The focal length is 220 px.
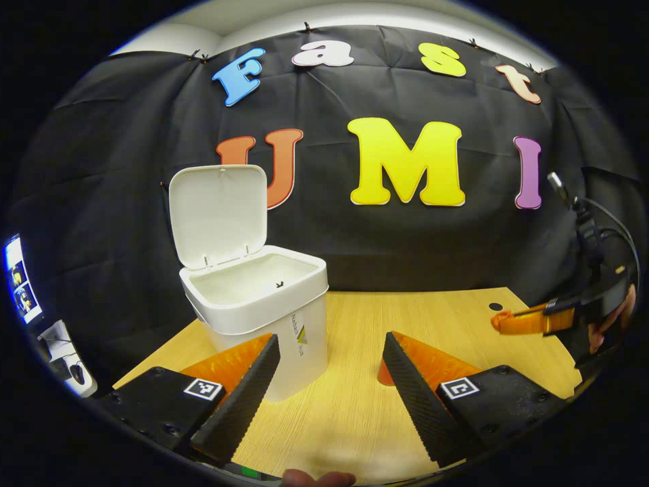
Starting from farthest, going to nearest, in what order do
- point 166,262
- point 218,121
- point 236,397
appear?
point 166,262, point 218,121, point 236,397

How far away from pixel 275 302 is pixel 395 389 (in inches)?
12.03

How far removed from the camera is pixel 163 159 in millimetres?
612

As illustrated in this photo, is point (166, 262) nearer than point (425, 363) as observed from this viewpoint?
No

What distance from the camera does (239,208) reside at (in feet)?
1.20

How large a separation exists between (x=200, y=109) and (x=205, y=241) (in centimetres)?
70.5

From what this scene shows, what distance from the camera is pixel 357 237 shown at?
0.61m

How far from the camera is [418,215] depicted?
557 millimetres

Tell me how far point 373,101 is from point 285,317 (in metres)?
0.67

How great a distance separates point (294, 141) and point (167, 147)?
1.754 ft

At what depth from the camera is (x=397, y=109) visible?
0.49 m

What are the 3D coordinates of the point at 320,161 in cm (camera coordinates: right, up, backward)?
(-1.5, 26.6, -57.6)

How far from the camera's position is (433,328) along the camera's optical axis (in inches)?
18.46

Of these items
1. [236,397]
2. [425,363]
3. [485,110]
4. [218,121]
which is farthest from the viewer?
[218,121]

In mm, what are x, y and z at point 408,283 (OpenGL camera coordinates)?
(270, -147, -646)

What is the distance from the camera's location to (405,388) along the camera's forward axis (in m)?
0.09

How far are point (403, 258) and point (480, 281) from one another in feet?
1.02

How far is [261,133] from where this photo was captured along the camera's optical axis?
59.2 cm

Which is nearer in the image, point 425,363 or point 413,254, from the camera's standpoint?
point 425,363

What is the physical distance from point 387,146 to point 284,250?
420 millimetres

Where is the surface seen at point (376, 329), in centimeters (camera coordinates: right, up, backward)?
(13.1, -24.9, -50.3)

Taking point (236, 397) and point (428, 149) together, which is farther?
point (428, 149)

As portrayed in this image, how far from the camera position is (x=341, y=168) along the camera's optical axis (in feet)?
1.86
